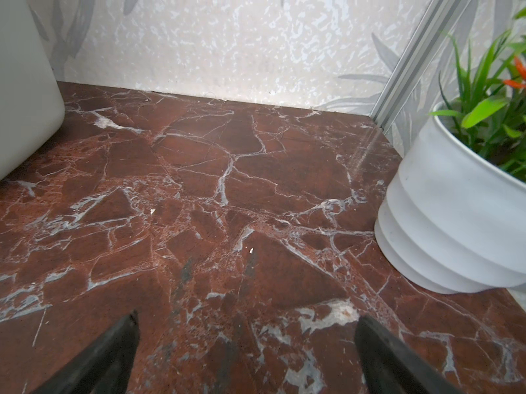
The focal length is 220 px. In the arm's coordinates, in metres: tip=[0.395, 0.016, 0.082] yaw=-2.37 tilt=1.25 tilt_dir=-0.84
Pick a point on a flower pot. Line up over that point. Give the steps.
Flower pot: pixel (470, 231)
Spot straight below the gripper: (228, 364)
Gap right in the picture ≈ 0.147 m
Gap up in the picture ≈ 0.052 m
Picture right, in the arm's axes = (cos(yaw), sin(yaw)) = (cos(-2.37), sin(-2.37)) = (-0.717, -0.697)
Picture up, in the arm's axes = (-sin(yaw), cos(yaw)) = (0.697, -0.717)
Move = gap right × picture right + gap up × picture up = 0.147 × (-0.717, -0.697) + 0.052 × (0.697, -0.717) = (-0.069, -0.140) m
Target = tip + move = (0.395, 0.016) + (-0.069, -0.140) = (0.326, -0.124) m
Length of the move = √((-0.069)² + (-0.140)²) = 0.156 m
Lined up before moving (within 0.02 m)? 0.156 ≥ 0.02, so no
